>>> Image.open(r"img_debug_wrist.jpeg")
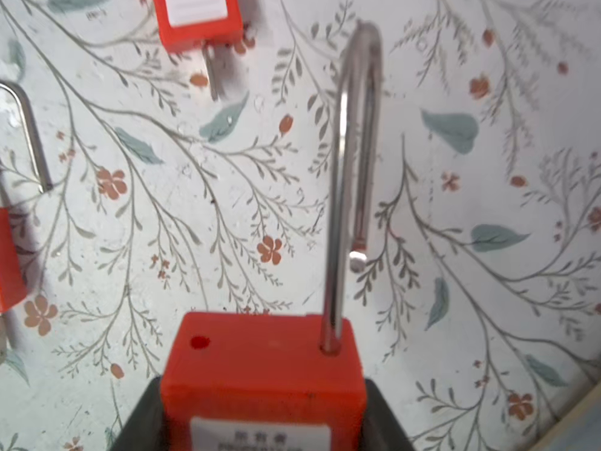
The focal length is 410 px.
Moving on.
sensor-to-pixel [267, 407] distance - 7.8 centimetres.
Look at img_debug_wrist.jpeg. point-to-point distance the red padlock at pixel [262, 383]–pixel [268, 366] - 0.4 centimetres.
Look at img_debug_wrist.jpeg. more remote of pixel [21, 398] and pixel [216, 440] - Pixel [21, 398].
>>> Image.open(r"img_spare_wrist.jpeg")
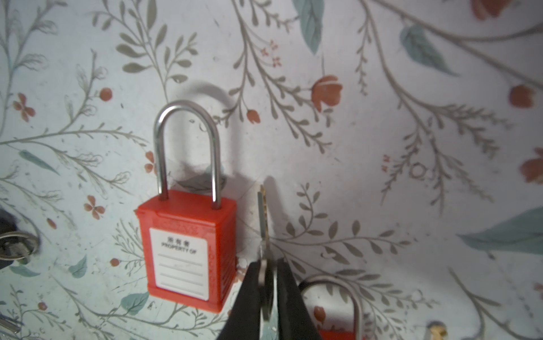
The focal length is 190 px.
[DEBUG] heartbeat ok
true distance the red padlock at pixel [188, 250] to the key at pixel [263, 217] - 3.5 centimetres.
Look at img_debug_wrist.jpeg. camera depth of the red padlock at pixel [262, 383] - 7.8 centimetres.
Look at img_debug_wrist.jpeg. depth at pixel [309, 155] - 21.2 centimetres.
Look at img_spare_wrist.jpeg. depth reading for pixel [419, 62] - 6.6 centimetres.
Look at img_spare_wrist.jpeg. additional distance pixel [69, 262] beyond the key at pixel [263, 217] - 4.0 centimetres.
